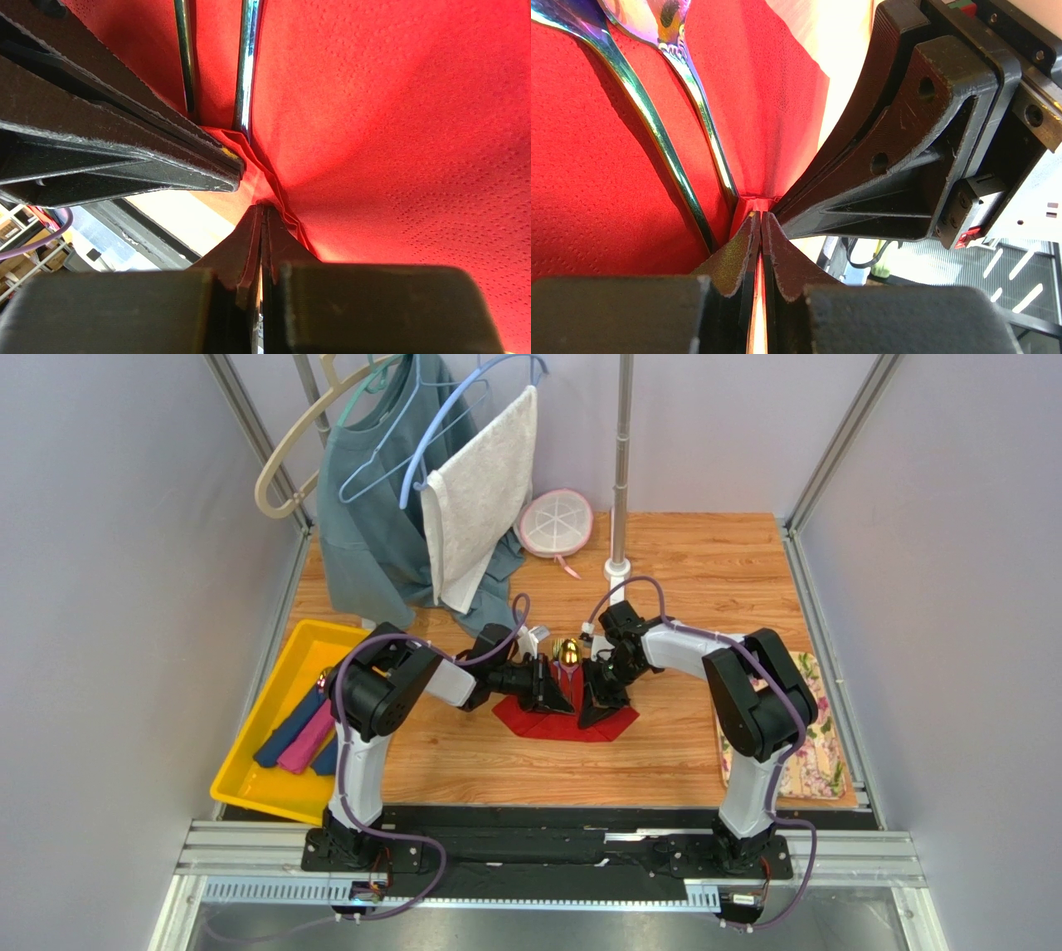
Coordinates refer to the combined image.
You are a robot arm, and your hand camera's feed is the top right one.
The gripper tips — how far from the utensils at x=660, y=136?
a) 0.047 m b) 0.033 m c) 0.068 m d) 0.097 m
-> c)
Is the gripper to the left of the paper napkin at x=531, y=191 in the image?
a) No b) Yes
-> a)
